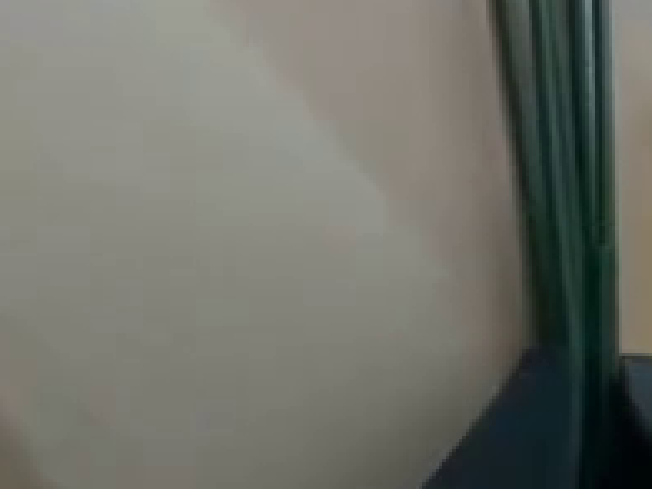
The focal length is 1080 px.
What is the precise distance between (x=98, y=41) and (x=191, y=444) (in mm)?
37

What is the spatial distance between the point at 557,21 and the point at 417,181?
0.084ft

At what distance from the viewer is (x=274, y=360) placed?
0.304 feet

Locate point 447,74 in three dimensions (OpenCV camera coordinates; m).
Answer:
(0.012, -0.017, 0.106)

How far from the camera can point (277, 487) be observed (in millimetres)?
89

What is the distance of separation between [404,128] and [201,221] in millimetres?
21

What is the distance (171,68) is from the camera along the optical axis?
101 millimetres

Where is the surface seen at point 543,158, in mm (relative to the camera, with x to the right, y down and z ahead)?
(22, -9, 105)

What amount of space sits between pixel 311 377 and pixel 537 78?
1.54 inches

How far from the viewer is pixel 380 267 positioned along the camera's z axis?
0.097 meters

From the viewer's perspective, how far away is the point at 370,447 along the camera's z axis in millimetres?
92

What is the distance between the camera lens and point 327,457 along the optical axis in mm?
91

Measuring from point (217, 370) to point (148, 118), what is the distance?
0.024m

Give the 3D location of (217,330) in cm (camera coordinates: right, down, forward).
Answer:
(-0.9, 0.7, 9.3)

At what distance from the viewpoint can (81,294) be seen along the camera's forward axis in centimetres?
9.2

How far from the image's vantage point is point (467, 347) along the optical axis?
0.096m

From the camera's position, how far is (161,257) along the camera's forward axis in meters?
0.094

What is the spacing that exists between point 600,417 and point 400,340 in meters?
0.019
